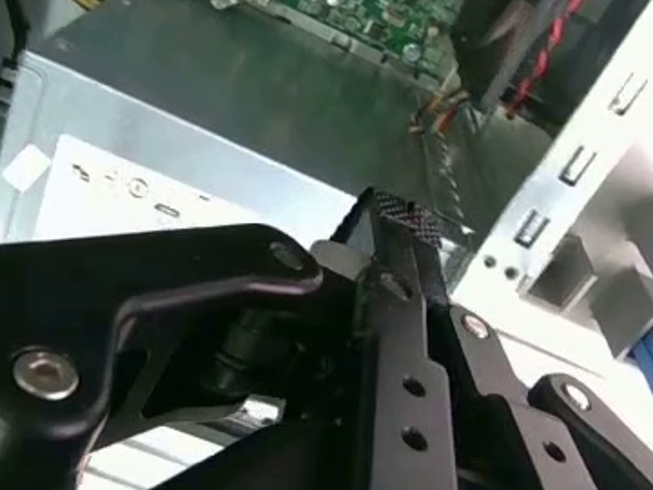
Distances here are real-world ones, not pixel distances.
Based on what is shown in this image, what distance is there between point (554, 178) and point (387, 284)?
0.303 feet

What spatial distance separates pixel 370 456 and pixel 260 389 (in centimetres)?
3.7

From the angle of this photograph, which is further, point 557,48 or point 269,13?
point 269,13

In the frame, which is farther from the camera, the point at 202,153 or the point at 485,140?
the point at 485,140

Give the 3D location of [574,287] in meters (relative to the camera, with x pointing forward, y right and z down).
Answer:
(0.362, 0.126, 0.022)

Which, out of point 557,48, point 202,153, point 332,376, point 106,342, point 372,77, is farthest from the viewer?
point 372,77

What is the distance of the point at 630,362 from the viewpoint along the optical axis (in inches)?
14.99

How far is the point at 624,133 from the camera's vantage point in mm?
185

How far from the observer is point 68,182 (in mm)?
219

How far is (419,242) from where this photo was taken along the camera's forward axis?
0.149 metres

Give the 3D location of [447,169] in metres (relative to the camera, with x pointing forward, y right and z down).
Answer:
(0.267, 0.045, -0.028)

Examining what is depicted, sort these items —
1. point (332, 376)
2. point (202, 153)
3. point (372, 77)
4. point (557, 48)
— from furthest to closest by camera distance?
point (372, 77) → point (202, 153) → point (557, 48) → point (332, 376)

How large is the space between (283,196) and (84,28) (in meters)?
0.084

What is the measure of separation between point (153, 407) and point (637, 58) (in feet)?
0.466

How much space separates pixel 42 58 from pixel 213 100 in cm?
5.1

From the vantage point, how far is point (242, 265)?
0.105m

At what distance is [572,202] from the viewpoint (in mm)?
196

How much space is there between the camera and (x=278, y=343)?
0.109 m

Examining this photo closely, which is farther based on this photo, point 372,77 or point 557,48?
point 372,77

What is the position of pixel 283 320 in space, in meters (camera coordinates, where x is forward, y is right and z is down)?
(0.108, -0.006, 0.011)

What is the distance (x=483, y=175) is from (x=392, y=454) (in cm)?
19.3

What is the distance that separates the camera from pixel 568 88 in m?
0.193

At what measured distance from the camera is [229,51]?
270 millimetres
